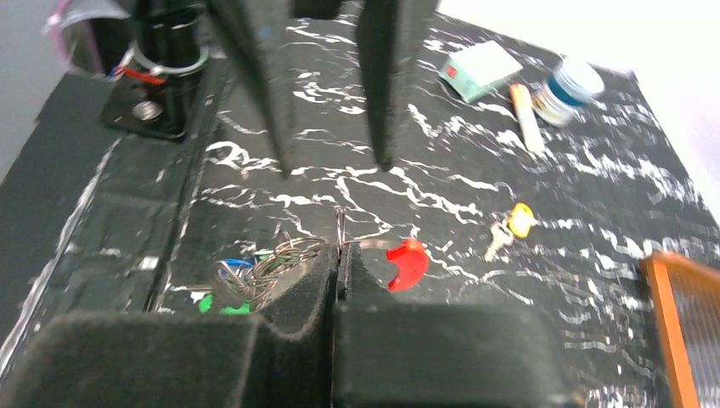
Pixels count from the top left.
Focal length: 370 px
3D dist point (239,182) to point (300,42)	23 cm.
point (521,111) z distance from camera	51 cm.
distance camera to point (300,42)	46 cm.
